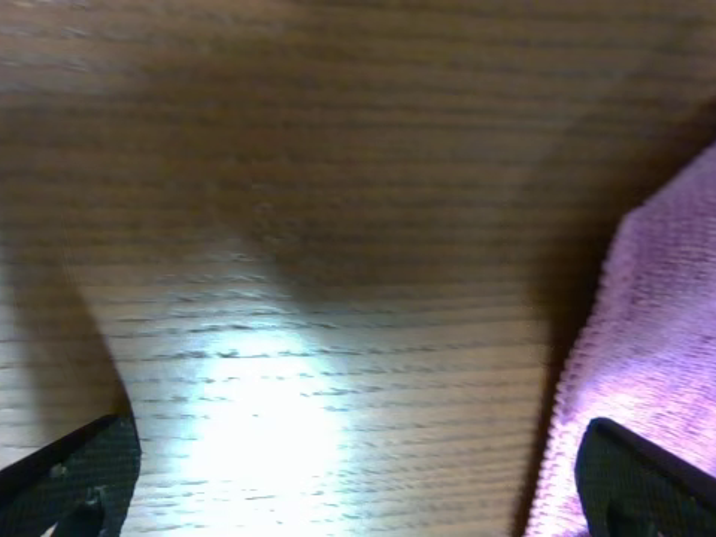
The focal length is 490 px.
1. How does the arm need to move the fingertips, in the gripper frame, to reach the purple terry cloth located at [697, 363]? Reply in plain English.
Estimate: 0.080 metres to the right, 0.004 metres up and 0.019 metres forward.
